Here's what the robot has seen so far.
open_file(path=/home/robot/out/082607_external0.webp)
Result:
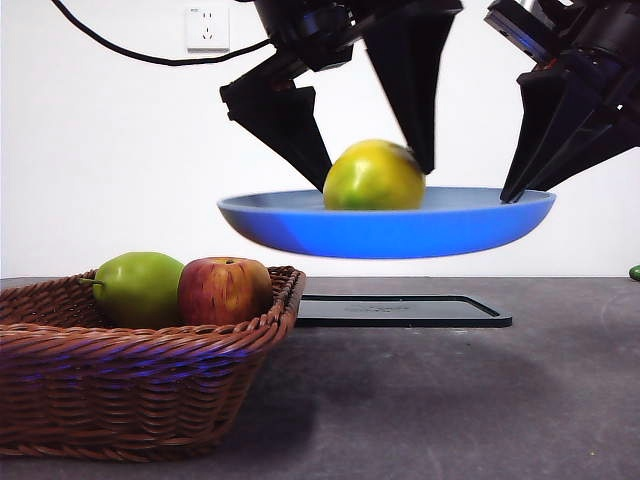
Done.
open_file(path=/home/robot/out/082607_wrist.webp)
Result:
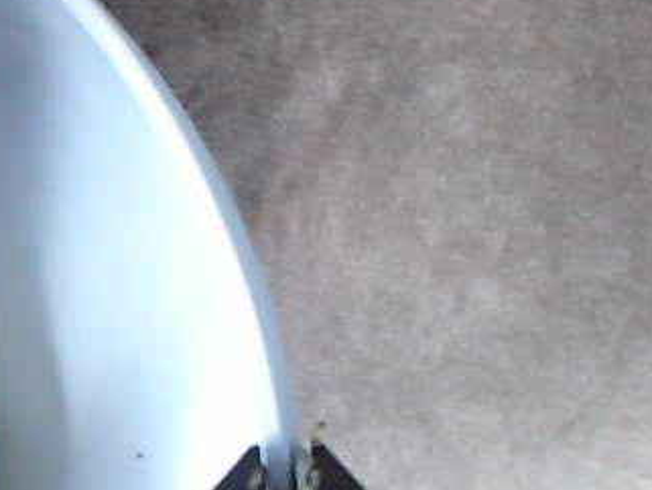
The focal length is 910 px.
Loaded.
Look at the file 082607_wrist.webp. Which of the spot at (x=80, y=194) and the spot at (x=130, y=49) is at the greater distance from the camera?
the spot at (x=80, y=194)

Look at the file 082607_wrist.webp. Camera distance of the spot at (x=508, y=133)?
24.2 cm

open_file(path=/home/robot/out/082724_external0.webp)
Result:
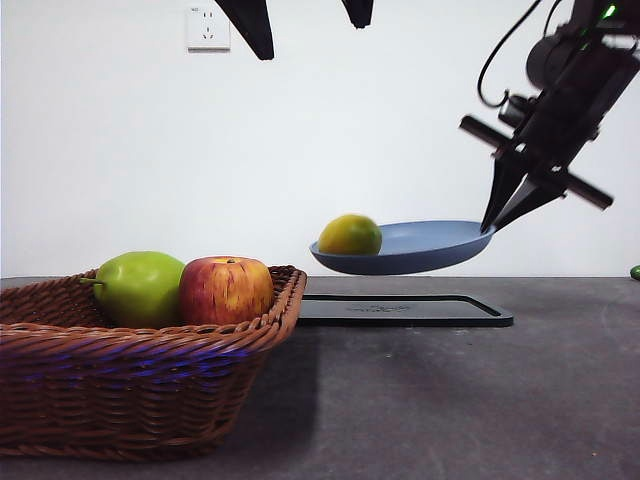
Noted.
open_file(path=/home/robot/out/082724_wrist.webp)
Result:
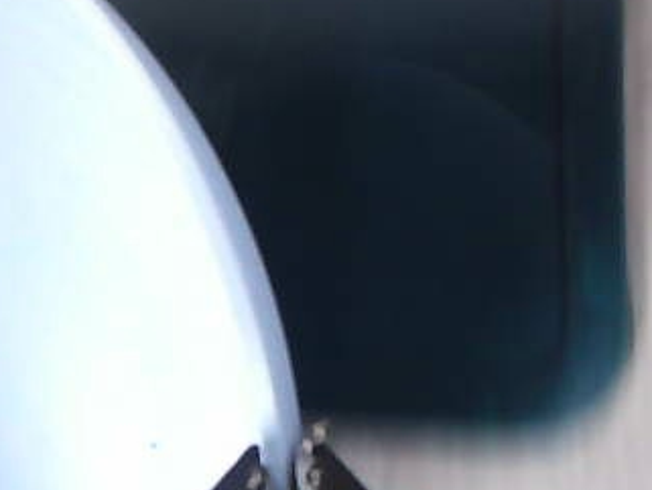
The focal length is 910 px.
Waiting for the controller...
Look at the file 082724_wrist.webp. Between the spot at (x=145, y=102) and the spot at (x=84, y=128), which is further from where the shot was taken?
the spot at (x=84, y=128)

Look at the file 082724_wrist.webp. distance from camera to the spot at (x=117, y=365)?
16.3 cm

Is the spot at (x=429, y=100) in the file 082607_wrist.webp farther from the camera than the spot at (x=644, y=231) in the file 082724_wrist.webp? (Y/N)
Y

